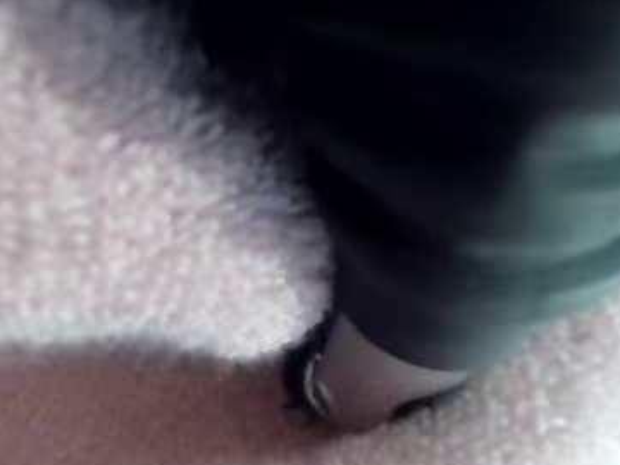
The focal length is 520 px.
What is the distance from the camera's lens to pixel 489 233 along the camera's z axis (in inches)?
2.69

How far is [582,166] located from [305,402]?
5.1 cm

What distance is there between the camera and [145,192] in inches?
2.82

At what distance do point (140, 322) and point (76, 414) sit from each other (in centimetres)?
2.4

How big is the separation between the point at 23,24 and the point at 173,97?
0.83 inches

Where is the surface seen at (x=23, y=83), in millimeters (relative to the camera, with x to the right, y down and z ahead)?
(-38, -20, 66)

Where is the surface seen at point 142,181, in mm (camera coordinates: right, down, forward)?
(-24, -7, 71)

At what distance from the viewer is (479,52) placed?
6.1 centimetres

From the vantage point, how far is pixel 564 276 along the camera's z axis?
0.080m

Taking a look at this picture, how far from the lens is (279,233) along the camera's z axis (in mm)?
81

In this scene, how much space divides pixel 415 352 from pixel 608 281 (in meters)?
0.029

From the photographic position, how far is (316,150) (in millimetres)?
71

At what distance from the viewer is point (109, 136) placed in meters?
0.069

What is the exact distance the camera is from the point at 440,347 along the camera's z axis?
0.267 feet

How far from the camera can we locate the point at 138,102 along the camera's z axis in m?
0.069

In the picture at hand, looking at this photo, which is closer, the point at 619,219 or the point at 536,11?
the point at 536,11

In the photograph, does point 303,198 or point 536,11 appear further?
point 303,198

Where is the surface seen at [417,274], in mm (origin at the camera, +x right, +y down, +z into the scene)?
(14, 6, 73)

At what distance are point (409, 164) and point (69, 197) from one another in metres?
0.046

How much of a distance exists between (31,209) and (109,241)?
0.038 feet
